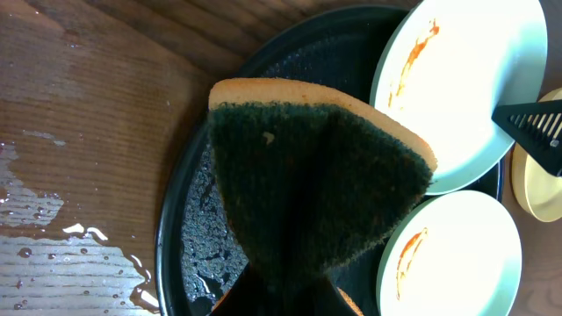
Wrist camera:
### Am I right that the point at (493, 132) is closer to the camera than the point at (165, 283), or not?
No.

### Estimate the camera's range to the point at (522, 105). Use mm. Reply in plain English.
254 millimeters from the camera.

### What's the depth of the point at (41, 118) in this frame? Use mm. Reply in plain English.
153 millimeters, roughly.

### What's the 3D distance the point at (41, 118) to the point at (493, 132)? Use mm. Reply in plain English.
The distance is about 364 millimeters.

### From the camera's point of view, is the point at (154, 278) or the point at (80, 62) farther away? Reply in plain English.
The point at (154, 278) is further away.

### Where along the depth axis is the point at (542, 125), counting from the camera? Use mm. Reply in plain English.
Roughly 240 millimeters.

